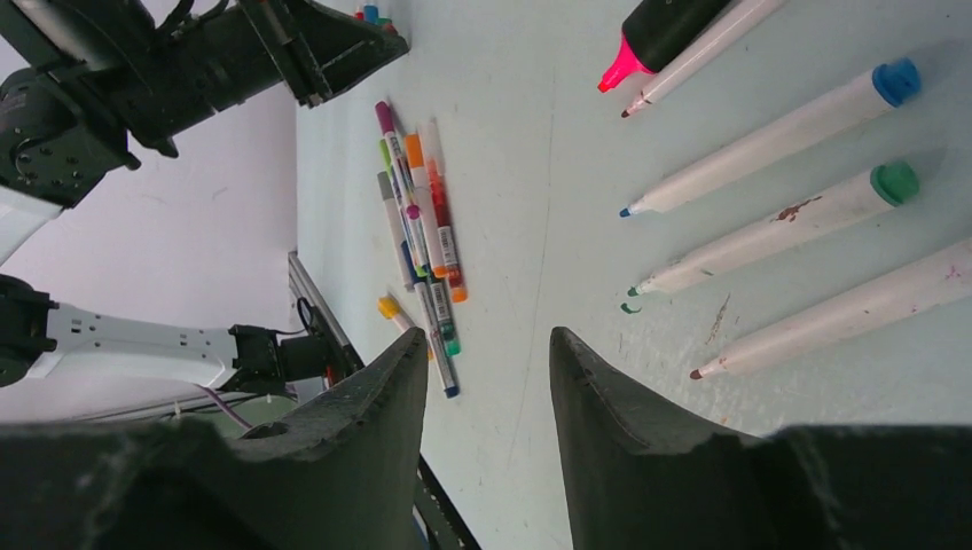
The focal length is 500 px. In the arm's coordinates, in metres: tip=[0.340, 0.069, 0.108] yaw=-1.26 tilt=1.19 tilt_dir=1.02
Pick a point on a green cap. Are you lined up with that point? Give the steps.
Green cap: pixel (895, 183)
Going straight down, the gripper lands at: (701, 303)
Offset right in the picture ~ 0.067 m
Offset up in the picture ~ 0.044 m
Picture right, in the arm's axes = (cos(yaw), sin(yaw)) = (cos(-1.26), sin(-1.26)) = (0.306, -0.952)
Picture up, in the arm's axes = (-sin(yaw), cos(yaw)) = (0.952, 0.306)
Move = offset right * picture right + offset up * picture up = 0.067 * (0.306, -0.952) + 0.044 * (0.952, 0.306) = (0.062, -0.050) m
New position = tip + move = (0.340, 0.069) + (0.062, -0.050) = (0.402, 0.019) m
Distance to move = sqrt(0.062**2 + (-0.050)**2) = 0.080 m
Lined up (within 0.02 m)? 0.080 >= 0.02, so no
